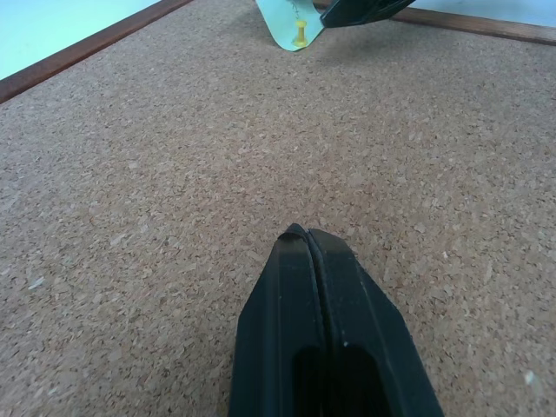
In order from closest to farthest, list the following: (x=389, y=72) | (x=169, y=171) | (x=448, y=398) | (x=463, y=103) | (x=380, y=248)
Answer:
(x=448, y=398)
(x=380, y=248)
(x=169, y=171)
(x=463, y=103)
(x=389, y=72)

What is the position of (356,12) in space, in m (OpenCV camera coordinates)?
(0.040, -0.102, 0.175)

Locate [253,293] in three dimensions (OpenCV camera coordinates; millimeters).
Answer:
(-6, 19, 80)

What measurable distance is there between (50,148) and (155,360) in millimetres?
110

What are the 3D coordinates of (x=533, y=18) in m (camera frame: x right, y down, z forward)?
(0.155, -0.116, 0.205)

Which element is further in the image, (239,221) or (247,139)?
(247,139)

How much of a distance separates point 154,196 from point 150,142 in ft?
0.11

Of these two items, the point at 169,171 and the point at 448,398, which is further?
the point at 169,171

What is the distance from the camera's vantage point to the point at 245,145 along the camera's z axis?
14.2 centimetres

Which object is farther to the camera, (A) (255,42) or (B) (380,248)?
(A) (255,42)

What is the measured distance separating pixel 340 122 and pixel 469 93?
2.62 inches

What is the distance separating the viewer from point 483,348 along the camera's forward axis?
0.285ft

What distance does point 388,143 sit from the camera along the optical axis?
0.456ft

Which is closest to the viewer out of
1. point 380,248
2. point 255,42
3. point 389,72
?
point 380,248

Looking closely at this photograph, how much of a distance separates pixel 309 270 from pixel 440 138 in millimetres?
97

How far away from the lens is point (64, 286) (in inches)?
4.08

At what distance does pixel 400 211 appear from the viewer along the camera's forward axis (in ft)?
0.38

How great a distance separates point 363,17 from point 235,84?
7.6 centimetres

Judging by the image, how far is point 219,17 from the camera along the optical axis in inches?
9.03

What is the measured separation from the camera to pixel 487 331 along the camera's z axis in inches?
3.53

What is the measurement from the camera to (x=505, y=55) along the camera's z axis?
0.18m

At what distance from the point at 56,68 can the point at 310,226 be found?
0.593 feet

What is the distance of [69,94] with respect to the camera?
0.17 meters
